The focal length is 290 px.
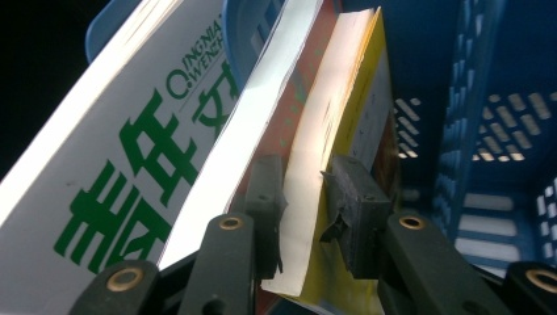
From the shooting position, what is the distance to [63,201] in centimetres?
10.8

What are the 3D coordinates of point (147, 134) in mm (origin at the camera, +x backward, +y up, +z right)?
(-139, 11, -64)

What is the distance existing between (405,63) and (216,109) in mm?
129

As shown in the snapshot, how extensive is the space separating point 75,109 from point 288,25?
0.329 ft

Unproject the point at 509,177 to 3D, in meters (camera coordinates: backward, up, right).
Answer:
(-0.265, -0.019, 0.216)

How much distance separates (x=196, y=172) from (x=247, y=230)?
109 millimetres

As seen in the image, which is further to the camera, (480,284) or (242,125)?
(242,125)

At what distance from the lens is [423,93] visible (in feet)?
0.678

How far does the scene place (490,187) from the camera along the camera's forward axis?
0.280 m

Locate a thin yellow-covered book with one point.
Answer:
[348, 99]

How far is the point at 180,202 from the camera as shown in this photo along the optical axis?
15.9 centimetres

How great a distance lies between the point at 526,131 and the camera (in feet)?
0.698

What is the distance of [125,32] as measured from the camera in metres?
0.145

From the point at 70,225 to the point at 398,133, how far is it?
9.47 inches

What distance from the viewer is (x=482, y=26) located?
0.091 m

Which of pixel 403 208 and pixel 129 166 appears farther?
pixel 403 208

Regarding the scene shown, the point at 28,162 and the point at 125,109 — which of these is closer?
the point at 28,162

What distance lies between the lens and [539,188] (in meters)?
0.244
